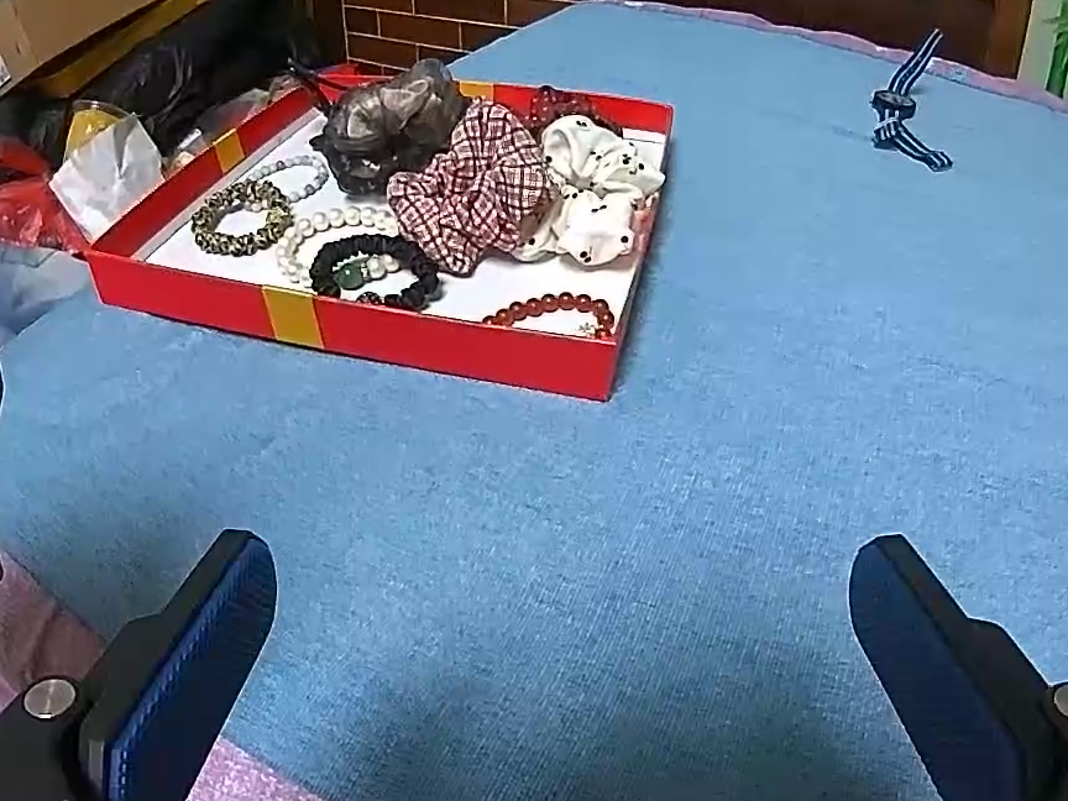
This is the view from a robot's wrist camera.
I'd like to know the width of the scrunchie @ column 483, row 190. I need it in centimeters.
7.7 cm

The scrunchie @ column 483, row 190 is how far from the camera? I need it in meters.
0.347 m

